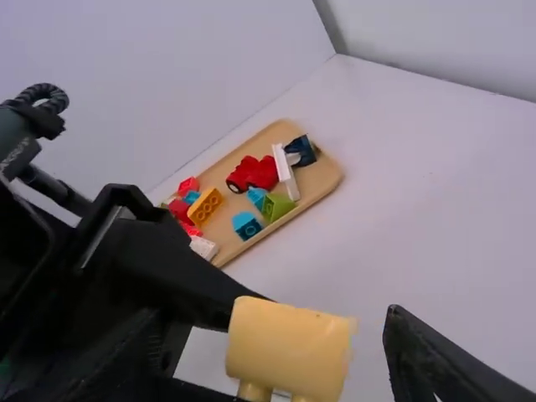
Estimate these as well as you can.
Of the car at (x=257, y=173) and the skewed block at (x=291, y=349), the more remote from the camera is the car.
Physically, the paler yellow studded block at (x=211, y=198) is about 2.5 inches in length.
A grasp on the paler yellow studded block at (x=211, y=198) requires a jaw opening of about 1.4 inches.
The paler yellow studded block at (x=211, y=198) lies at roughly 20.4 inches from the camera.
